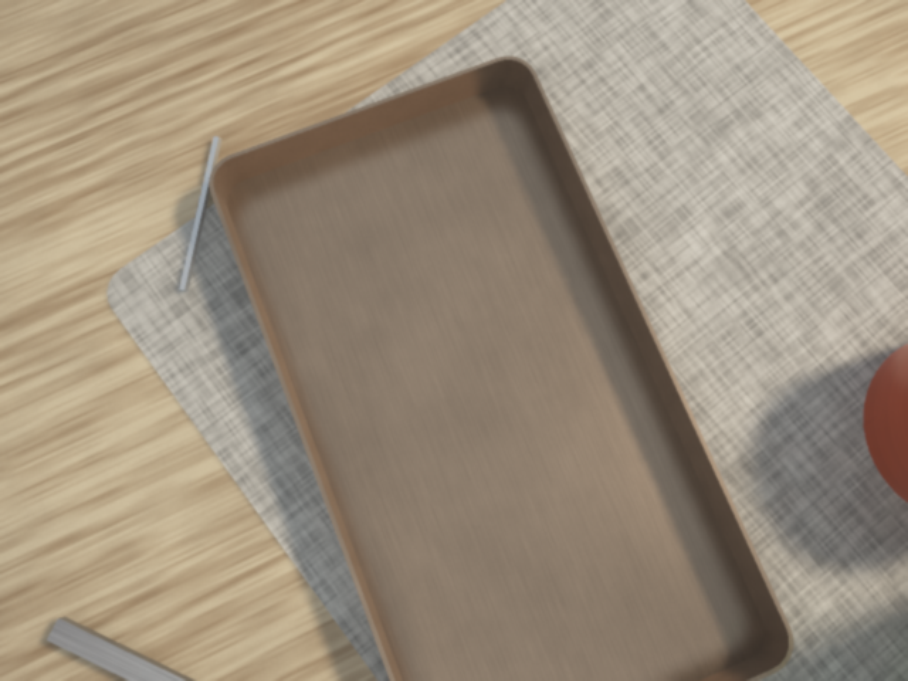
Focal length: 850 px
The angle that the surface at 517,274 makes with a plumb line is 90°.
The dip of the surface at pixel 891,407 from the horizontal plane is 90°.
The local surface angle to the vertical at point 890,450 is 0°.
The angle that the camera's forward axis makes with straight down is 12°.
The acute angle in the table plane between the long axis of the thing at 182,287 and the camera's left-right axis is 81°.
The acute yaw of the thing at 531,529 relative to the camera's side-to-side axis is 68°.
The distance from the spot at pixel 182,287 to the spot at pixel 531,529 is 0.20 meters.
